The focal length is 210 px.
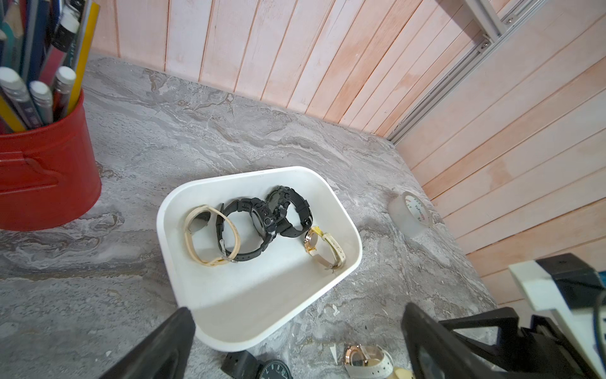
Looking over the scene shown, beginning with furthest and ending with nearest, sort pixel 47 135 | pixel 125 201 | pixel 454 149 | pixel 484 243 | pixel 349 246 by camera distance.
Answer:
1. pixel 454 149
2. pixel 484 243
3. pixel 349 246
4. pixel 125 201
5. pixel 47 135

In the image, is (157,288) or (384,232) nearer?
(157,288)

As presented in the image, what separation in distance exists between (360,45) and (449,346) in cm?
57.8

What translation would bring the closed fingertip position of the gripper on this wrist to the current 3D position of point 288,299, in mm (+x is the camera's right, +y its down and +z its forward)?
(-11, 75, 173)

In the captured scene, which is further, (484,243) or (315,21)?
(484,243)

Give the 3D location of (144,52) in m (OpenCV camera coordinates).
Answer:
(-0.272, -0.235, 0.376)

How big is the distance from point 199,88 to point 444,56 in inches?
25.88

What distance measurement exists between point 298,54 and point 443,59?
1.452 feet

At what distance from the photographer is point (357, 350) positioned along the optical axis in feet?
0.913

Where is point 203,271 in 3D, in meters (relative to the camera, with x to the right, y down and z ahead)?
(-0.109, 0.083, 0.245)

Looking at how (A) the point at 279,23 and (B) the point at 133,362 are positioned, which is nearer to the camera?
(B) the point at 133,362

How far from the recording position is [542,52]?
0.513 metres

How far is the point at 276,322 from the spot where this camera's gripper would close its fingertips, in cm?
11.8

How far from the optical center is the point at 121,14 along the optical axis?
0.331 metres

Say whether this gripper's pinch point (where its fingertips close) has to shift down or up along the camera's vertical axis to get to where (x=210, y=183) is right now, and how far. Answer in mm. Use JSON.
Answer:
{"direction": "up", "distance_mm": 61}

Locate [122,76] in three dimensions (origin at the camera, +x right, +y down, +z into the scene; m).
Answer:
(-0.281, -0.177, 0.341)

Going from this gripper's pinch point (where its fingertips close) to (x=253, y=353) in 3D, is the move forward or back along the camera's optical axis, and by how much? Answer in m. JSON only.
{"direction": "forward", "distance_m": 0.134}

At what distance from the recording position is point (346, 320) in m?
0.303

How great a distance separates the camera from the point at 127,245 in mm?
225

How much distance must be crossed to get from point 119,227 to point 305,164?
0.319m

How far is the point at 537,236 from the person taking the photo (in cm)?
52.1

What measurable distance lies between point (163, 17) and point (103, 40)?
0.337ft

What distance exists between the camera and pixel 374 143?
694 mm

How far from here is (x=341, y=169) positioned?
0.508 meters

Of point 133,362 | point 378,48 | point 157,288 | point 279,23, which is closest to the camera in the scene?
point 133,362

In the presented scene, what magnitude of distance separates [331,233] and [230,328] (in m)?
0.183

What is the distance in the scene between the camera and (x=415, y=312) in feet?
0.282
